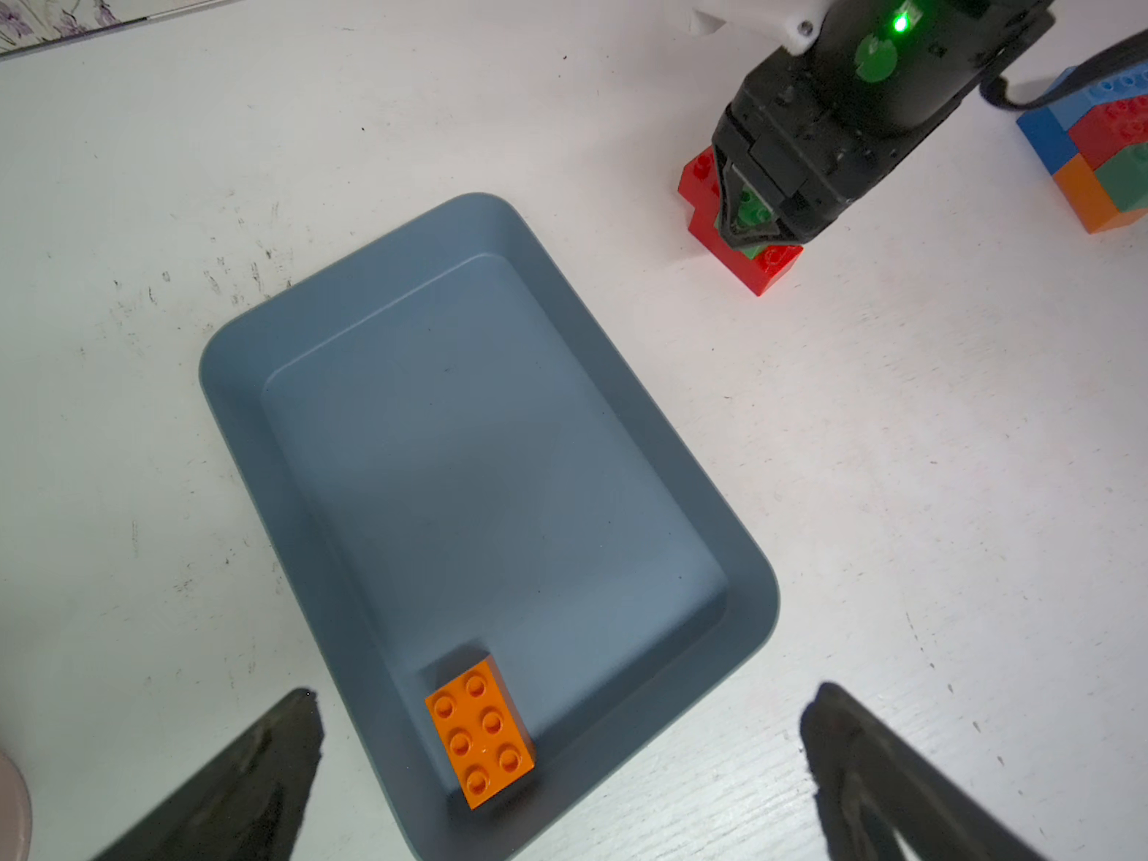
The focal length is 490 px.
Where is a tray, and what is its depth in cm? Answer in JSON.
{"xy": [750, 585], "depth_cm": 24.7}
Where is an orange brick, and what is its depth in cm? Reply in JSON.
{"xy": [479, 734], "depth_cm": 22.0}
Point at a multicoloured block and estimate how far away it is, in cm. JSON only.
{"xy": [1126, 145], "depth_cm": 30.2}
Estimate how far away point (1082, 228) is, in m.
0.330
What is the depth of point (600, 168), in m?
0.342
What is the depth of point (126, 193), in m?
0.332
